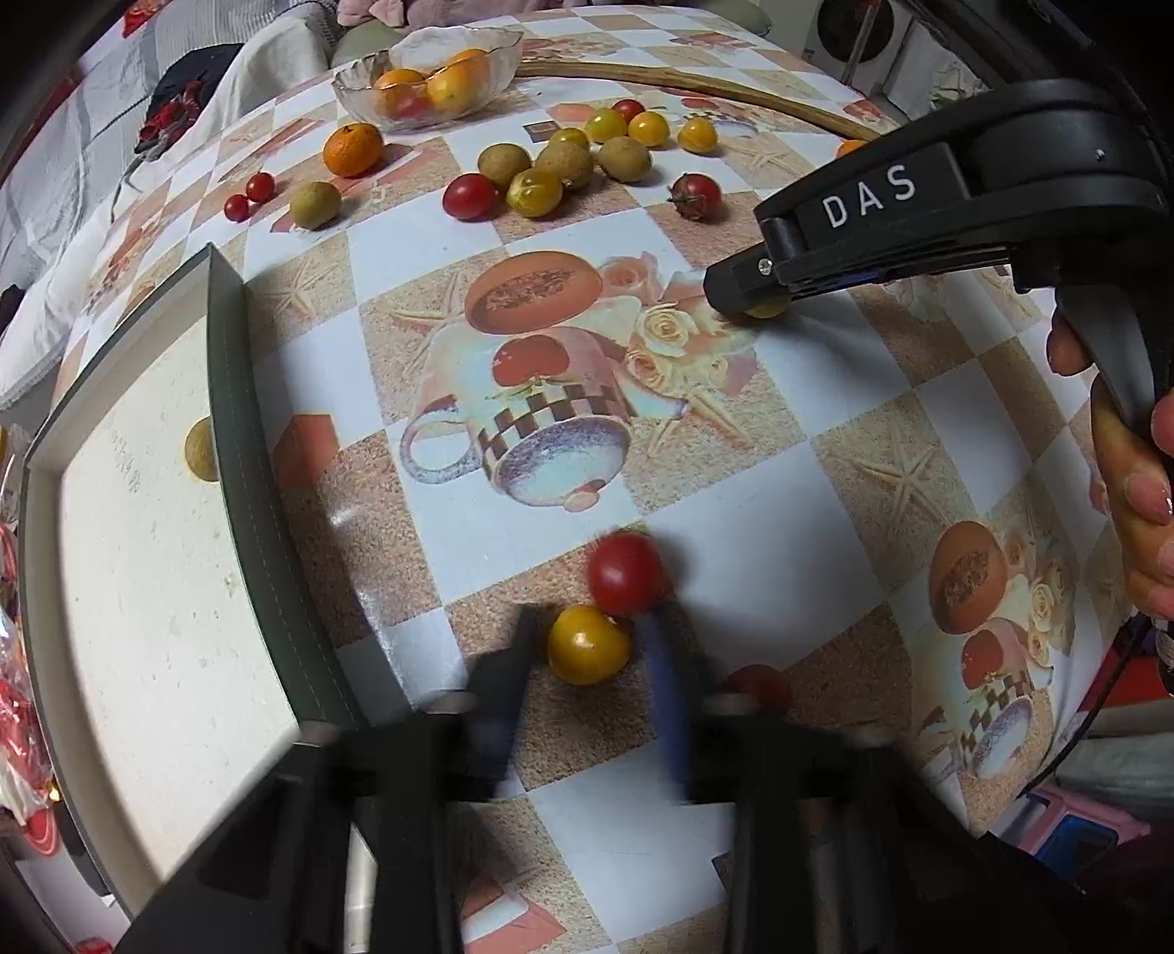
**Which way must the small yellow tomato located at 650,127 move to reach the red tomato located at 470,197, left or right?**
Left

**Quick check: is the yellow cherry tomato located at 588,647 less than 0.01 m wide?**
No

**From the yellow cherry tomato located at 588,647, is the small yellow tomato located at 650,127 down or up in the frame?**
Up

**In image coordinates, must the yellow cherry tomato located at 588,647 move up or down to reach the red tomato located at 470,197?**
Up

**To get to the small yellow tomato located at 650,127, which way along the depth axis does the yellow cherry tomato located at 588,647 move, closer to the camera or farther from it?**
Farther

